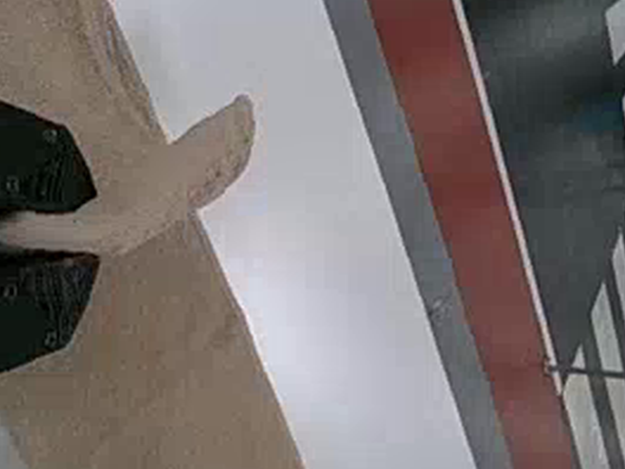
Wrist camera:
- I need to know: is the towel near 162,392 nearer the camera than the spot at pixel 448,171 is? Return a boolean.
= true
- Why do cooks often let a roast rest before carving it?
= Resting helps the meat keep more of its juices when it is cut.
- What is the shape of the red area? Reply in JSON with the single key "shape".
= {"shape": "long straight strip"}
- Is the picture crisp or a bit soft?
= The picture is a bit soft and grainy, with little fine detail.
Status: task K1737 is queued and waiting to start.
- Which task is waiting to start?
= The task waiting to start is K1737.
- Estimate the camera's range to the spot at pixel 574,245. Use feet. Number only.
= 13.2
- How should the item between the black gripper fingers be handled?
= Pinch a fold and lift gently.
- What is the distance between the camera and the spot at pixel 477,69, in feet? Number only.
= 9.7
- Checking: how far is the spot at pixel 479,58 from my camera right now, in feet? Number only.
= 9.9
